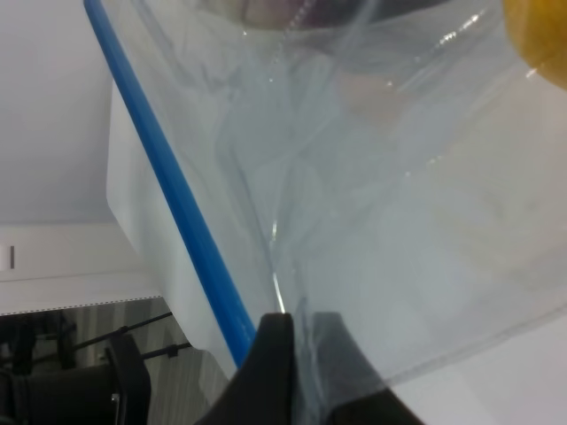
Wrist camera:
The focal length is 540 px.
Measured from the camera, the spot at (533, 334) is 23 cm away.
The distance from the camera to the spot at (494, 63) is 25 cm.
The depth offset of the spot at (38, 129) relative to the spot at (350, 250) is 49 cm.
The camera's distance to the spot at (117, 246) comes out to 133 cm.
